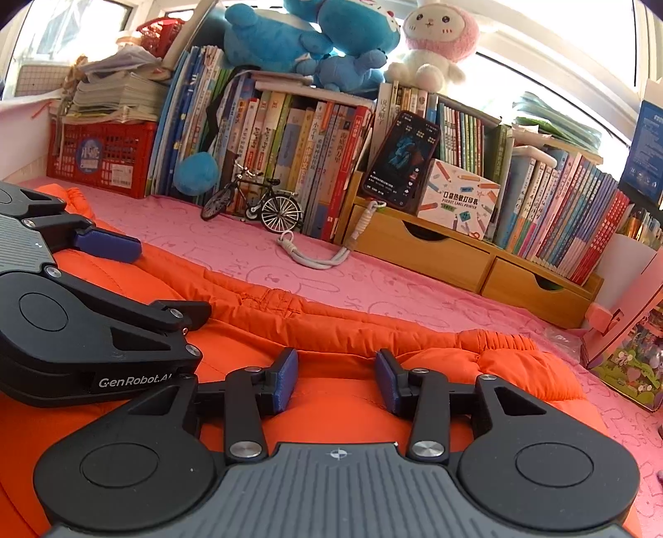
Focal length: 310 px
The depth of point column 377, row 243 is 48 centimetres.
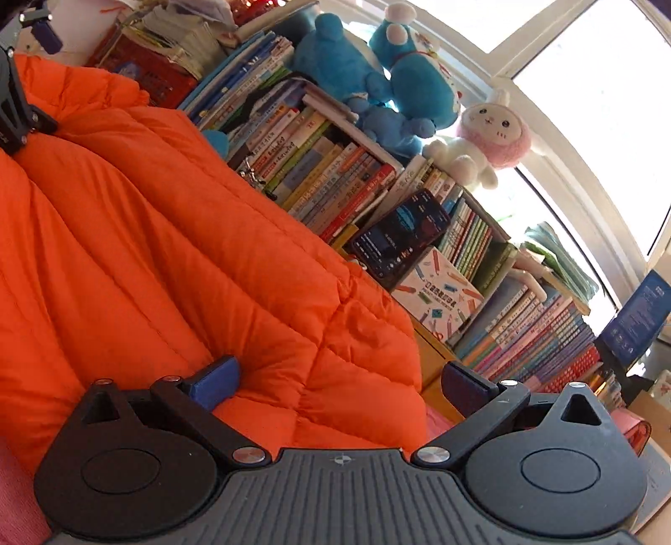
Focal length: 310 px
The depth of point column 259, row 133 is 46 centimetres.
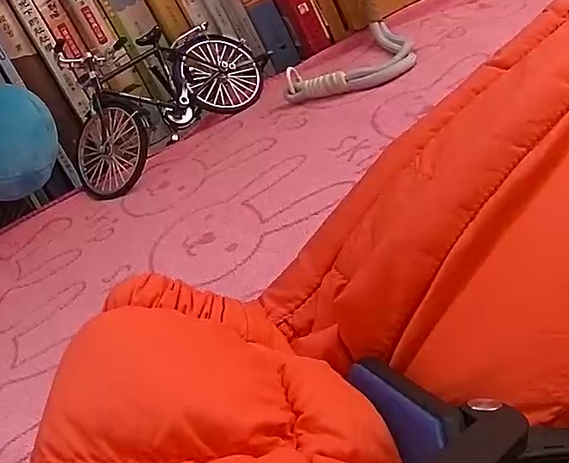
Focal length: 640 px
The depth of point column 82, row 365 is 12 centimetres.
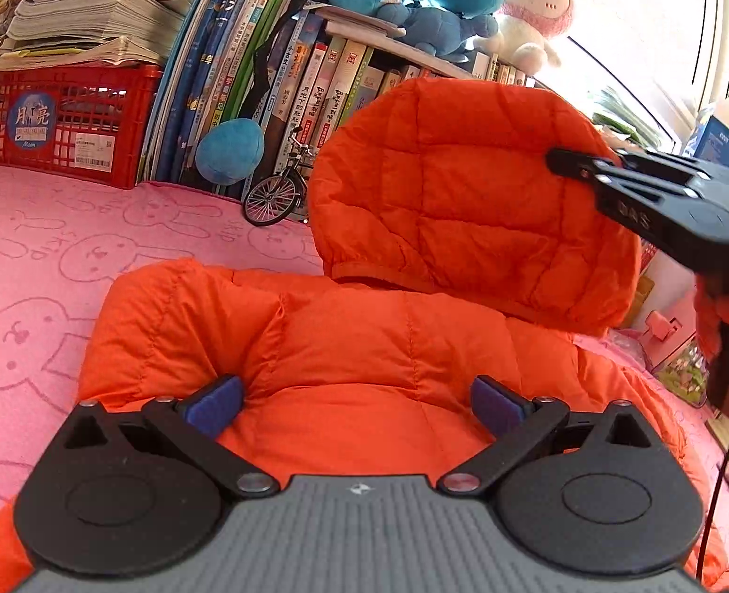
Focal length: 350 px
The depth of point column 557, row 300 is 20 centimetres.
